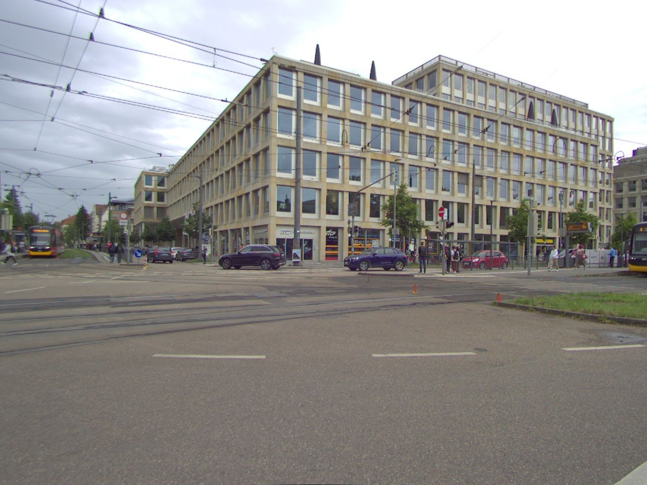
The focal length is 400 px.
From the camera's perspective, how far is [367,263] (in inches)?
1034

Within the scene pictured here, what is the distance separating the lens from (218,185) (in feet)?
180

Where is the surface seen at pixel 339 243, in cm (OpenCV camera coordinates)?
(164, 6, 4245)

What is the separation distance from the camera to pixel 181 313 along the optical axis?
8.39m

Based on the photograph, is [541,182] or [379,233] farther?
[541,182]

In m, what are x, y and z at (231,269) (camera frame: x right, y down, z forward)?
(-5.23, 1.49, 22.52)

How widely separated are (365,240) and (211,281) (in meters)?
30.0

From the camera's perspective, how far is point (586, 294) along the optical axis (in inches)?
430

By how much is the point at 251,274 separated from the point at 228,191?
33.4m

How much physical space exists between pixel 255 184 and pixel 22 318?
114ft

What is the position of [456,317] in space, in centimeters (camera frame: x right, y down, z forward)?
(276, 150, 832)

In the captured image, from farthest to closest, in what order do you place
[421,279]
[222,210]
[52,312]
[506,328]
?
[222,210] → [421,279] → [52,312] → [506,328]

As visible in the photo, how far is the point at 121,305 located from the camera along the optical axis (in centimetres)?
903

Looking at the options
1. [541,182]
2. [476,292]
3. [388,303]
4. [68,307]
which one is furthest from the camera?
[541,182]

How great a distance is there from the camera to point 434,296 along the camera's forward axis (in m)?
11.6

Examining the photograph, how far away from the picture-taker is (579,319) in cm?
834

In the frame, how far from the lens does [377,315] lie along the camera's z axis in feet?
27.7

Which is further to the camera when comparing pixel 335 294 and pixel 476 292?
pixel 476 292

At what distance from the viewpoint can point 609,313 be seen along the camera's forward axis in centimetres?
829

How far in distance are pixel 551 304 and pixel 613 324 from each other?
5.46 ft

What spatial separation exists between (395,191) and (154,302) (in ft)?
101

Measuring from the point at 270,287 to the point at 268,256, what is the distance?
41.1 feet
